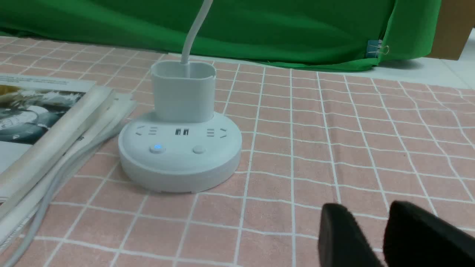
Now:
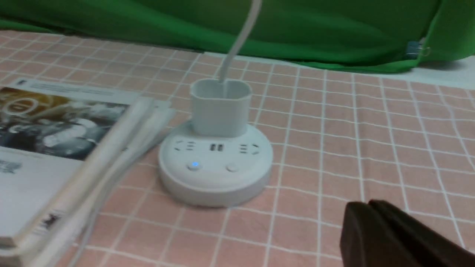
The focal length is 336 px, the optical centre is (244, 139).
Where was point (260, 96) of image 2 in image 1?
[227, 91]
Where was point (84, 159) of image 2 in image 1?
[32, 143]
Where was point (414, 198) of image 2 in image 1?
[387, 179]
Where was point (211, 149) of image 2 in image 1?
[176, 133]
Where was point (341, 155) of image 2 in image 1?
[311, 142]
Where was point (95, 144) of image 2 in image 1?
[46, 128]
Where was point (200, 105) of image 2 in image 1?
[164, 86]
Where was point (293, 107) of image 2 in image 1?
[261, 100]
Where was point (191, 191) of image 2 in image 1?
[155, 175]
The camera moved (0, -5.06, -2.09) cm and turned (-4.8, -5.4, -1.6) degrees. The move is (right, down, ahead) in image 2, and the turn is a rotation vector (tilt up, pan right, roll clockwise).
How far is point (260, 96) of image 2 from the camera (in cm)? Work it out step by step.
In image 1: (227, 91)
Lens distortion: small
With the camera's turn undone = (227, 91) rotated by (4.8, 5.4, 1.6) degrees = (260, 62)
Shift in y = 62 - 96 = -34 px
Pixels from centre = 62 - 139 = -77 px
Depth = (focal length · move down - pixels from centre · move ahead) / shift = (336 · (-5.06) - (-77) · (-2.09)) / (-34) = (-1700.16 - 160.93) / (-34) = -1861.09 / (-34) = 54.7 cm
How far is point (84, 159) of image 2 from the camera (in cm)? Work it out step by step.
In image 1: (32, 143)
Lens distortion: small
With the camera's turn undone = (32, 143) rotated by (4.8, 5.4, 1.6) degrees = (74, 110)
Shift in y = 110 - 159 = -49 px
Pixels from centre = 110 - 139 = -29 px
Depth = (focal length · move down - pixels from centre · move ahead) / shift = (336 · (-5.06) - (-29) · (-2.09)) / (-49) = (-1700.16 - 60.61) / (-49) = -1760.77 / (-49) = 35.9 cm
